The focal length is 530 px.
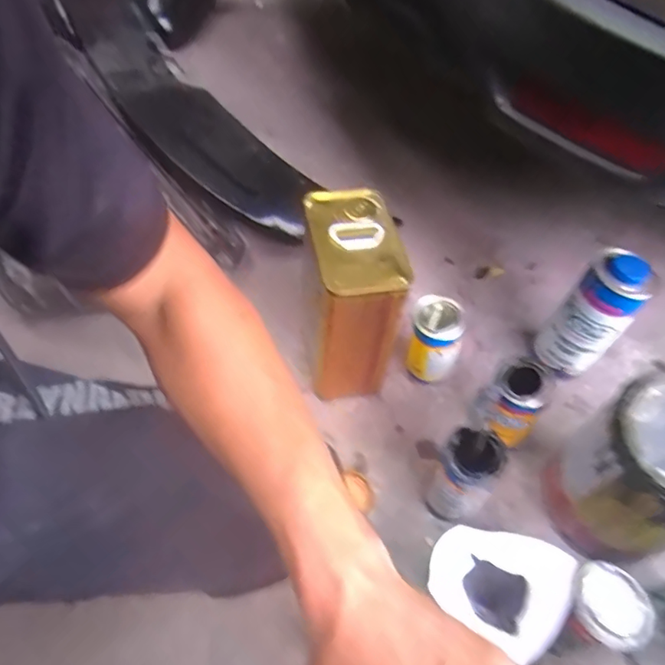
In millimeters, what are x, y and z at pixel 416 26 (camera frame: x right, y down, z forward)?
(101, -370, 639)

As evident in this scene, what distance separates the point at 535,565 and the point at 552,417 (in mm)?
294

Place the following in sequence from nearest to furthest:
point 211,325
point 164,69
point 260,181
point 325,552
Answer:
point 325,552, point 211,325, point 260,181, point 164,69

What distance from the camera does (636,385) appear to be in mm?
566

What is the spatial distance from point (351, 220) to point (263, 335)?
32.4 cm

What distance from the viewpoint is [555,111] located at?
21.03 inches

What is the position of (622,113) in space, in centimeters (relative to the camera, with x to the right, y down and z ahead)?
(26.6, -20.1, 48.3)

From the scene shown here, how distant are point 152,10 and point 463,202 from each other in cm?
88.1

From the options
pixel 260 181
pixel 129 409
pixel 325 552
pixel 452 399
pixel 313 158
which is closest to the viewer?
pixel 325 552

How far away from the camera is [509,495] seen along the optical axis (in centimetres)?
70.8

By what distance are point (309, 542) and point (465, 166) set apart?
93.5 centimetres

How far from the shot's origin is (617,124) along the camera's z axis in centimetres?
49.2

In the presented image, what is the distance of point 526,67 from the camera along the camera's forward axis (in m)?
0.531

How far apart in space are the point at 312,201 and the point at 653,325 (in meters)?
0.590

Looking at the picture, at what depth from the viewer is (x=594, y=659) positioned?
22.93 inches

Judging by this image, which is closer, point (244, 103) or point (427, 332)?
point (427, 332)

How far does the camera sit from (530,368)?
0.663 metres

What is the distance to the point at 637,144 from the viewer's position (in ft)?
1.587

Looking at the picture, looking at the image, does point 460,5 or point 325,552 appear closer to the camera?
point 325,552

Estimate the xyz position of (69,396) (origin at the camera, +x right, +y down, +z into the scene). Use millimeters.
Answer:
(-226, 55, 455)

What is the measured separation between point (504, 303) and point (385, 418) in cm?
29.4

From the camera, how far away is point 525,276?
35.71 inches
